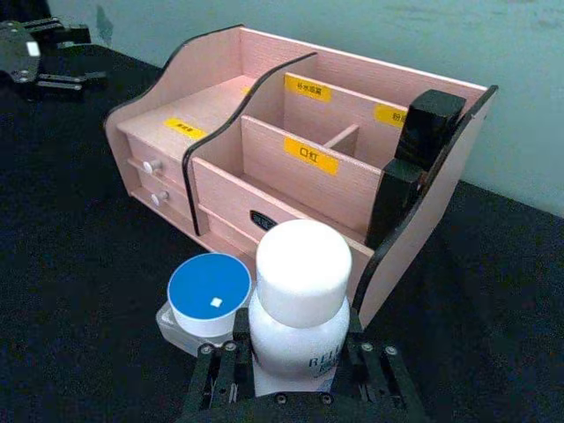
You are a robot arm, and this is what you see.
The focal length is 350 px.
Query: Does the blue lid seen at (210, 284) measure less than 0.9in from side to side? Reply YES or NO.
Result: NO
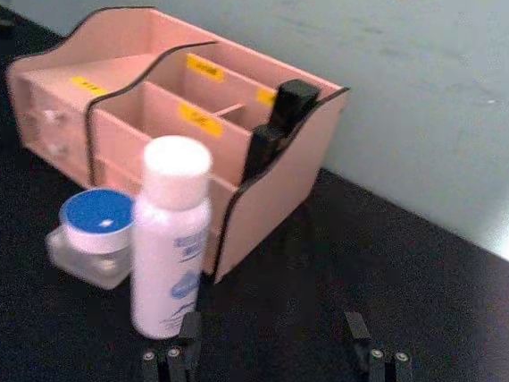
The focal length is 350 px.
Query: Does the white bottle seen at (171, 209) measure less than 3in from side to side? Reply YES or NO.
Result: YES
